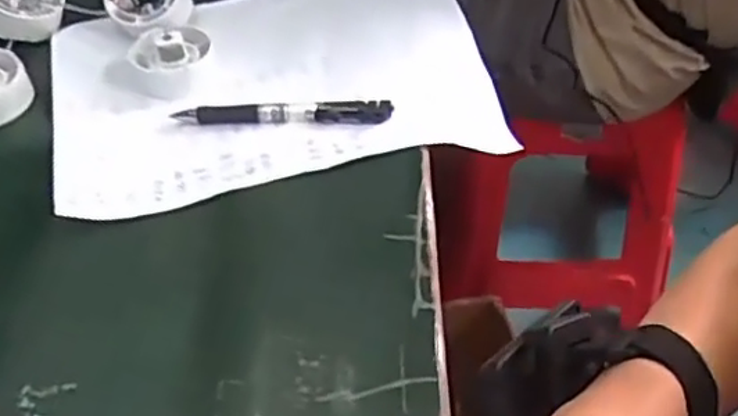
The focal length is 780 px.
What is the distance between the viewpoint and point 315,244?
1.497 ft

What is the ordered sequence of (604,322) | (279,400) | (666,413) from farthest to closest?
(604,322) > (279,400) > (666,413)

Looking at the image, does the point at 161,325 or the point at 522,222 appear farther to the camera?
the point at 522,222

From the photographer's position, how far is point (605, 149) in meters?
0.993

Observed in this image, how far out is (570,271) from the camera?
1122 millimetres

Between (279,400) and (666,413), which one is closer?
(666,413)

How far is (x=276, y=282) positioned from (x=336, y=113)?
0.136 meters

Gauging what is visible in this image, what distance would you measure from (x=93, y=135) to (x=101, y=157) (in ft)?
0.086

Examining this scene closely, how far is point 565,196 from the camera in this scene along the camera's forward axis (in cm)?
144.8

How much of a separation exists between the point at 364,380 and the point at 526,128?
60.6 cm

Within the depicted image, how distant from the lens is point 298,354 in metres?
0.408

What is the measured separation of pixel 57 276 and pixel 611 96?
2.037 ft

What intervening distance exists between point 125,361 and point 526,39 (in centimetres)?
58.6

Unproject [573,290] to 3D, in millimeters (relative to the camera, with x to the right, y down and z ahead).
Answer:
(307, 124, 1147)

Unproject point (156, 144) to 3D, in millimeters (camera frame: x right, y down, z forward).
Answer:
(-131, -41, 522)

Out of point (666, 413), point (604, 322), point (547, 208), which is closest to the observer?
point (666, 413)

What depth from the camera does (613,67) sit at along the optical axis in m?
0.834

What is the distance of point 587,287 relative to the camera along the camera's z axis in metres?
1.146

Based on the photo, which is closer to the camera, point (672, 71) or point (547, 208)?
point (672, 71)

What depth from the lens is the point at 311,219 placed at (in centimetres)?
46.6

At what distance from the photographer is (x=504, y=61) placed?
85.0 centimetres

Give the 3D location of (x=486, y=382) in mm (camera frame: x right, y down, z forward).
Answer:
(47, 68, 306)

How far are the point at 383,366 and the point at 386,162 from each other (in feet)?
0.453
